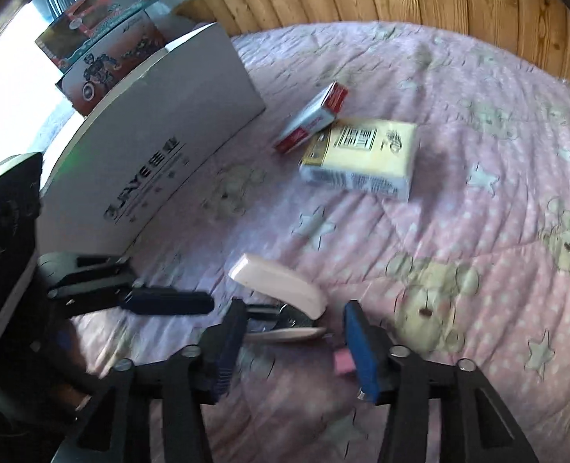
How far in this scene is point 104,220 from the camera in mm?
192

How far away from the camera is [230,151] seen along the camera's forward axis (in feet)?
0.766

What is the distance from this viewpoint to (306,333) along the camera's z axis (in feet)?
0.377

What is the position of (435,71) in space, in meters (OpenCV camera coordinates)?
(0.172, -0.192, 0.192)

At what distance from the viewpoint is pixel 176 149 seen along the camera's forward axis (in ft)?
0.690

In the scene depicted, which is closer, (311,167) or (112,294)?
(112,294)

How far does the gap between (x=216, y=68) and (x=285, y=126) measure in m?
0.093

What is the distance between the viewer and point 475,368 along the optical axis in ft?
0.181

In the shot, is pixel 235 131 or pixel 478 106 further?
pixel 235 131

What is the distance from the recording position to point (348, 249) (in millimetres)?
140

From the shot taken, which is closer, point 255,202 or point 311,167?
point 311,167

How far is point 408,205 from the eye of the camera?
5.43 inches

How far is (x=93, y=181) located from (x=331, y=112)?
20.8 centimetres

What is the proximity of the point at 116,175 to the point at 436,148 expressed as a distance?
0.273 meters

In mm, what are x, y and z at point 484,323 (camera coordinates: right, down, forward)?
(108, 48, 88)

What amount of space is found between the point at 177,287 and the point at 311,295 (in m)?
0.118

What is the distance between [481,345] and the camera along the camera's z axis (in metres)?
0.084

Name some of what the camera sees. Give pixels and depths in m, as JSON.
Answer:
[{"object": "yellow box", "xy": [365, 158], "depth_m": 0.137}, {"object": "pink stapler", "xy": [283, 286], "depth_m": 0.118}, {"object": "red-and-white box", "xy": [314, 117], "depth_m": 0.150}, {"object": "white cardboard container", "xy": [154, 134], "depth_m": 0.185}, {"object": "pink binder clip", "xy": [343, 361], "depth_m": 0.103}]
